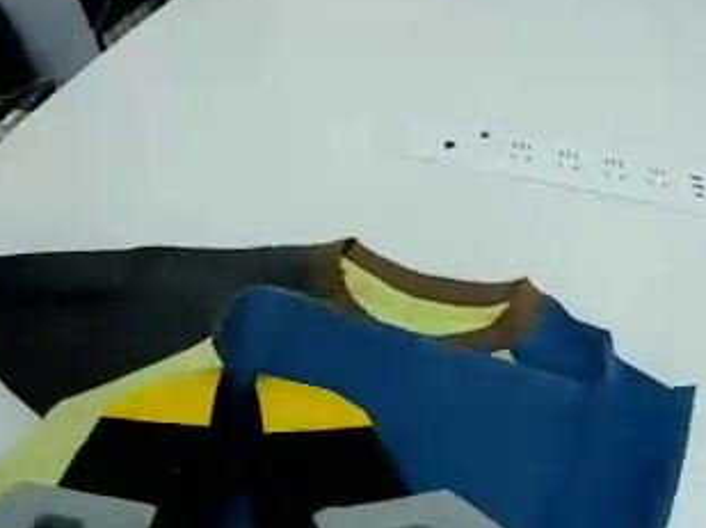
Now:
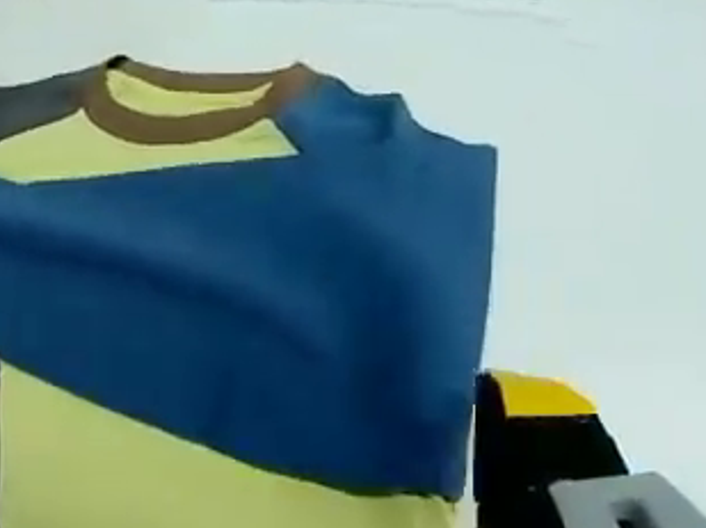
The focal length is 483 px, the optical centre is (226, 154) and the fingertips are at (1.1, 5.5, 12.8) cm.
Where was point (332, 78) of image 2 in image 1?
[553, 301]
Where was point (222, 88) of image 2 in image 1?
[455, 298]
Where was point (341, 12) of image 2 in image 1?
[538, 195]
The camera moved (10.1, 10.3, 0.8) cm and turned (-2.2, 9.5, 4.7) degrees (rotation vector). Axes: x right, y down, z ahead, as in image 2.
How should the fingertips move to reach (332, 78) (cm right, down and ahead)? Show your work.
In image 1: (553, 301)
Lens distortion: too large to triangulate
Estimated depth ≈ 25.2 cm
Right of the camera ≈ 5.7 cm
Down from the camera ≈ -4.0 cm
From the fingertips = (right, down, depth) - fingertips = (5.7, -4.0, 25.2) - (1.1, 5.5, 12.8) = (4.6, -9.5, 12.4) cm
Between the fingers? no
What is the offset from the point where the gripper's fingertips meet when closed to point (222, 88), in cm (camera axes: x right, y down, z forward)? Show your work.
In image 1: (455, 298)
Lens distortion: too large to triangulate
Estimated depth ≈ 26.6 cm
Right of the camera = (x - centre x) × depth / focal length = (222 - 226) × 26.6 / 483 = -0.2 cm
Down from the camera = (y - centre y) × depth / focal length = (88 - 154) × 26.6 / 483 = -3.6 cm
From the fingertips = (right, down, depth) - fingertips = (-0.2, -3.6, 26.6) - (1.1, 5.5, 12.8) = (-1.3, -9.1, 13.8) cm
Between the fingers? no
